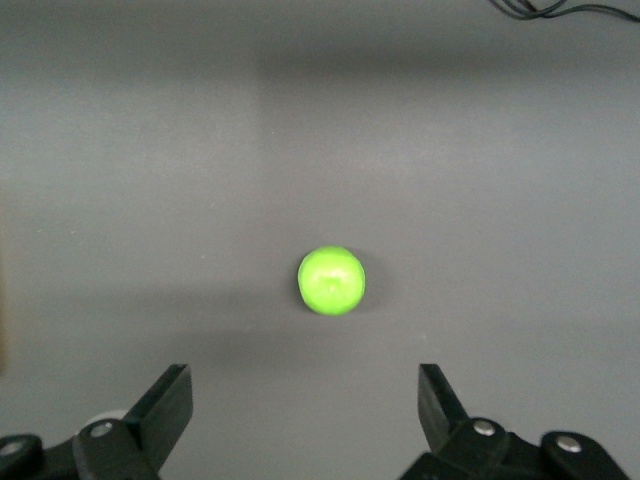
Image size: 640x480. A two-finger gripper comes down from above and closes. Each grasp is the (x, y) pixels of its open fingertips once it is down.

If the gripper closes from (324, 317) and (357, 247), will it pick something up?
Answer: Yes

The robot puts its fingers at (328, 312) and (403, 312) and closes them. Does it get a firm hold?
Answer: No

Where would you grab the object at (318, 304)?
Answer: [[292, 279], [370, 279]]

